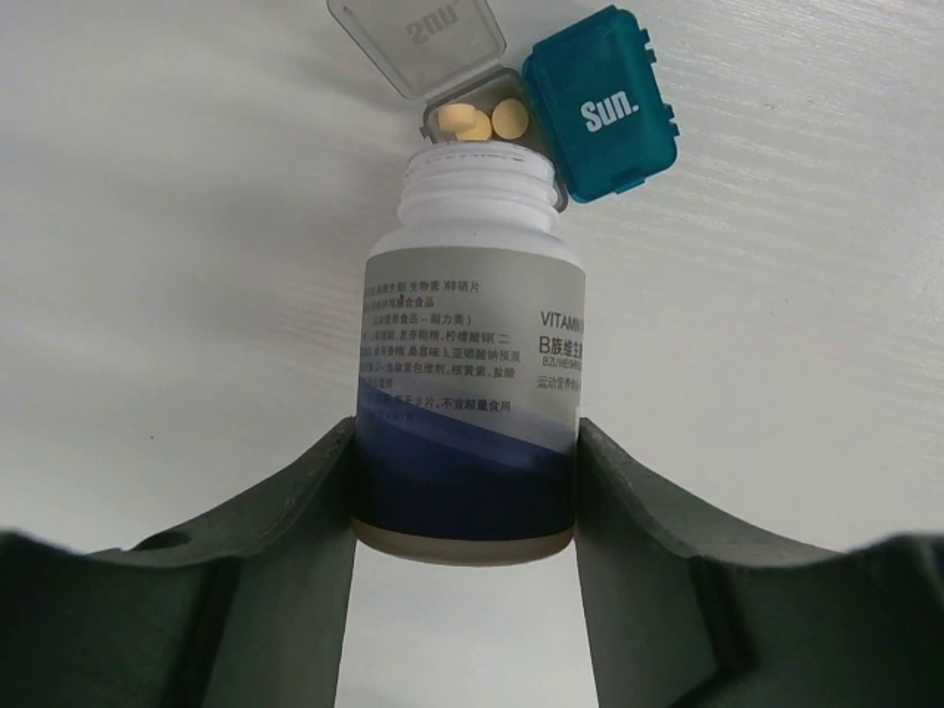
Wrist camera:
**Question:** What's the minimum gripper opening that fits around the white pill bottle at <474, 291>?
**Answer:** ~4.7 cm

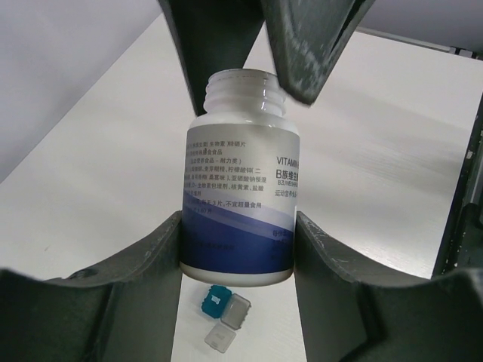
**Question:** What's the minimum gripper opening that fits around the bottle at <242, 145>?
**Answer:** ~4.7 cm

